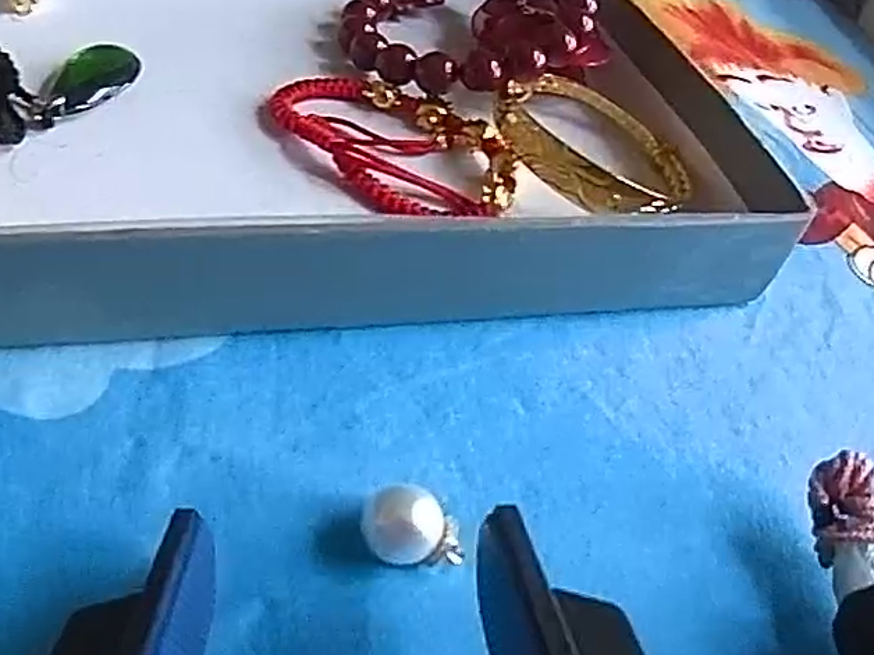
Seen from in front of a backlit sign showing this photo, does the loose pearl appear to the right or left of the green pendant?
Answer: right
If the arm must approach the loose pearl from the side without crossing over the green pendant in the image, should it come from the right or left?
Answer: right
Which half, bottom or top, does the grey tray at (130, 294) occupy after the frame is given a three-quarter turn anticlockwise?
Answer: top
